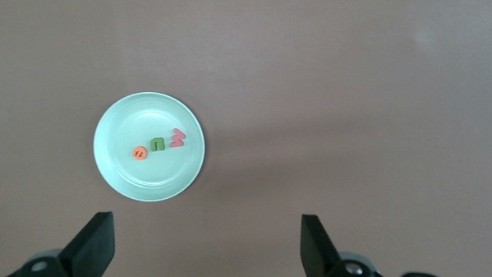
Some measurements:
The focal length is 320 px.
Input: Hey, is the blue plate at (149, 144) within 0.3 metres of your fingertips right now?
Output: nope
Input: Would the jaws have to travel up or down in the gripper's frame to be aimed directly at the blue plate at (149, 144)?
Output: down
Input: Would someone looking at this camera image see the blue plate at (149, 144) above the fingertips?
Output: yep
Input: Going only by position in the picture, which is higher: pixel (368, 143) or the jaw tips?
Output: pixel (368, 143)
